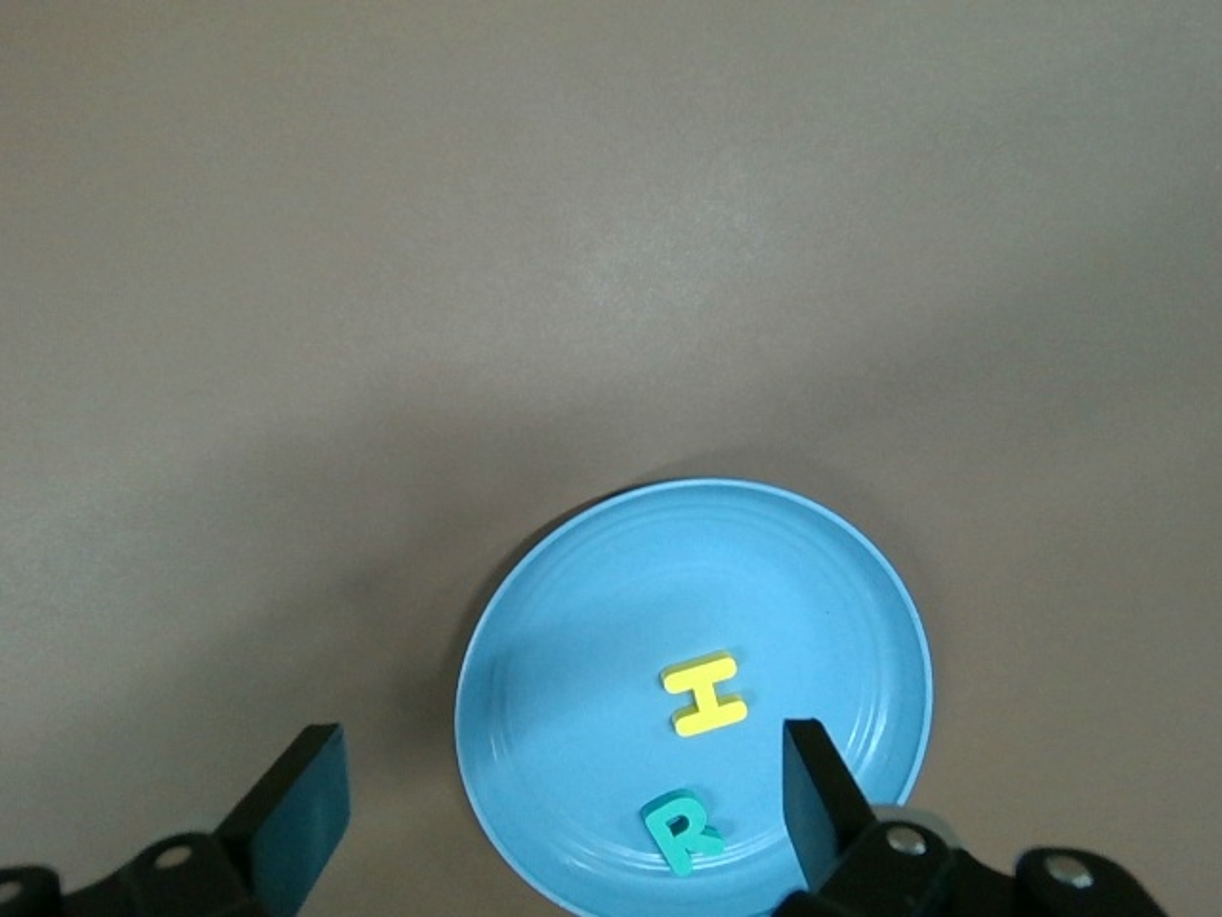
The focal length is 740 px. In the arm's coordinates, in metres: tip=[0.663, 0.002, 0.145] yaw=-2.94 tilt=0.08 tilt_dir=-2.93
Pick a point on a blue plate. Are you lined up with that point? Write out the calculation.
Blue plate: pixel (676, 572)
Where the gripper would land: (559, 571)
Error right in the image ≈ 0.049 m
Error up in the image ≈ -0.004 m
Image right, in the arm's axes = (cos(yaw), sin(yaw)) = (cos(-2.94), sin(-2.94)) = (-0.980, -0.200)
Image up, in the arm's axes = (-sin(yaw), cos(yaw)) = (0.200, -0.980)
Move = error right · image right + error up · image up = 0.049 · (-0.980, -0.200) + (-0.004) · (0.200, -0.980) = (-0.049, -0.006) m
Goal = tip + move = (0.663, 0.002) + (-0.049, -0.006) = (0.614, -0.004) m
Length of the move = √((-0.049)² + (-0.006)²) = 0.049 m
Lined up (within 0.02 m)? 0.049 ≥ 0.02, so no
